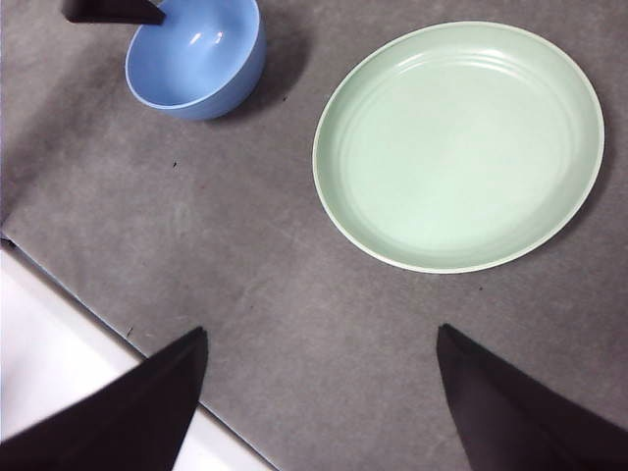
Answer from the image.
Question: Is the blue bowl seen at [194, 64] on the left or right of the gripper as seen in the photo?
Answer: left

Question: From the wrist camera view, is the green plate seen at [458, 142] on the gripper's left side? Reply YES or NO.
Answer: NO.

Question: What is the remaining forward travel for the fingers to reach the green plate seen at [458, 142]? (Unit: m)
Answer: 0.24

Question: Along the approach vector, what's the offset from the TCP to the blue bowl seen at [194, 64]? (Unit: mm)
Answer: 375

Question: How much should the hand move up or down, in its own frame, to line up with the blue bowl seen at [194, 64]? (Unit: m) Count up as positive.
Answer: 0.07

